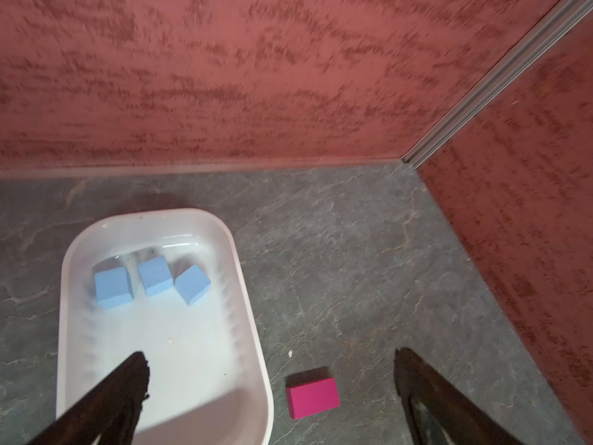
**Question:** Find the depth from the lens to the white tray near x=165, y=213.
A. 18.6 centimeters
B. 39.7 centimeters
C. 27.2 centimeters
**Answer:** C. 27.2 centimeters

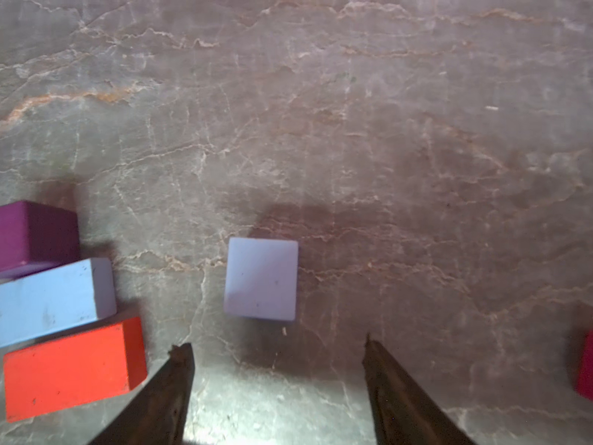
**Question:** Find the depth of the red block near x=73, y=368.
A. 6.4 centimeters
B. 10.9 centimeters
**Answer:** B. 10.9 centimeters

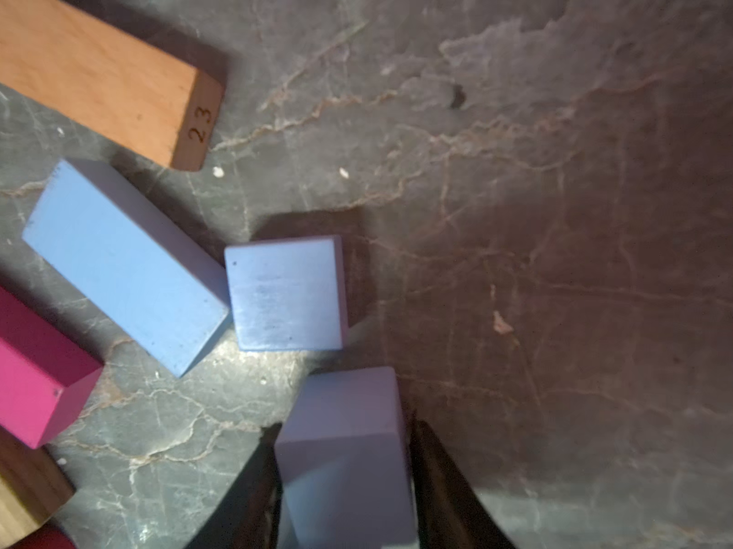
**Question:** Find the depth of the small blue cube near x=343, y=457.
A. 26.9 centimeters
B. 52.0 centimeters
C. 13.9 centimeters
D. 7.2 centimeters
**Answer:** D. 7.2 centimeters

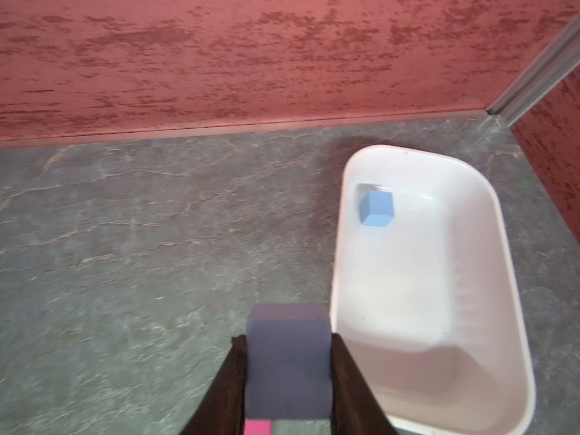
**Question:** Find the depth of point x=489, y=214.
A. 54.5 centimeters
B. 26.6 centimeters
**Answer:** B. 26.6 centimeters

